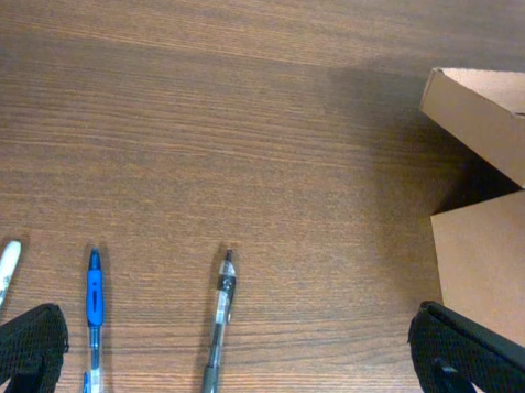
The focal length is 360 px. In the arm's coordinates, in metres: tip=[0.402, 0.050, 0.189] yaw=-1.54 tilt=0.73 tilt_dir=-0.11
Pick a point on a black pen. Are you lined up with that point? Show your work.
Black pen: at (227, 272)
Going straight down, the gripper lands at: (211, 301)
Gap right in the picture ≈ 0.012 m
Gap up in the picture ≈ 0.023 m
Picture right, in the arm's axes = (cos(yaw), sin(yaw)) = (cos(-1.54), sin(-1.54)) = (0.031, -1.000)
Picture up, in the arm's axes = (-sin(yaw), cos(yaw)) = (1.000, 0.031)
Move = gap right · picture right + gap up · picture up = 0.012 · (0.031, -1.000) + 0.023 · (1.000, 0.031) = (0.023, -0.011) m
Goal = tip + move = (0.402, 0.050) + (0.023, -0.011) = (0.425, 0.039) m
Distance to move = √(0.023² + (-0.011)²) = 0.025 m
Lined up (within 0.02 m)? 0.025 ≥ 0.02, so no
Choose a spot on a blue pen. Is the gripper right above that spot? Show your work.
Blue pen: at (95, 276)
Going straight down, the gripper lands at: (211, 301)
Gap right in the picture ≈ -0.087 m
Gap up in the picture ≈ 0.018 m
Picture right, in the arm's axes = (cos(yaw), sin(yaw)) = (cos(-1.54), sin(-1.54)) = (0.031, -1.000)
Picture up, in the arm's axes = (-sin(yaw), cos(yaw)) = (1.000, 0.031)
Move = gap right · picture right + gap up · picture up = -0.087 · (0.031, -1.000) + 0.018 · (1.000, 0.031) = (0.015, 0.088) m
Goal = tip + move = (0.402, 0.050) + (0.015, 0.088) = (0.417, 0.138) m
Distance to move = √(0.015² + 0.088²) = 0.089 m
Lined up (within 0.02 m)? 0.089 ≥ 0.02, so no
